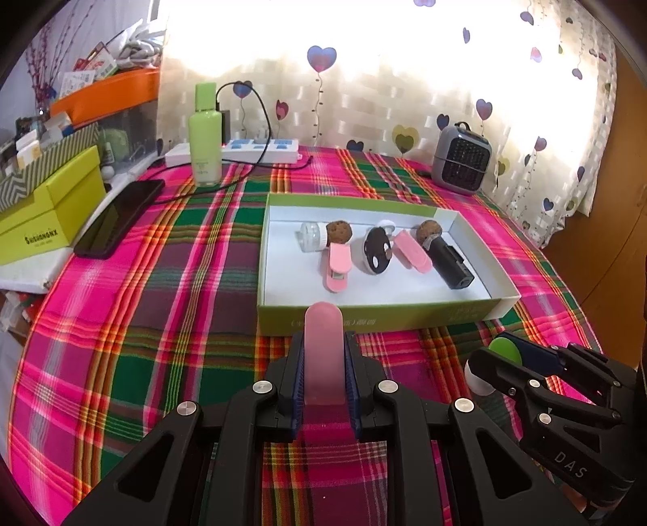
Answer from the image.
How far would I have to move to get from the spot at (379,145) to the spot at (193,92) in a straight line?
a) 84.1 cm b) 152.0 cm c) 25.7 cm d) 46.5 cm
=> d) 46.5 cm
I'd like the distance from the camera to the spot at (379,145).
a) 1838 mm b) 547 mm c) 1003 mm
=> b) 547 mm
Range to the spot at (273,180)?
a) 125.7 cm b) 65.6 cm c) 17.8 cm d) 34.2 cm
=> d) 34.2 cm
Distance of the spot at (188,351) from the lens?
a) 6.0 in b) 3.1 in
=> a) 6.0 in
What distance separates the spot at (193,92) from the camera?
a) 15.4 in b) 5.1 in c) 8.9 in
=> a) 15.4 in
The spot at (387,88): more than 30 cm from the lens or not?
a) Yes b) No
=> a) Yes
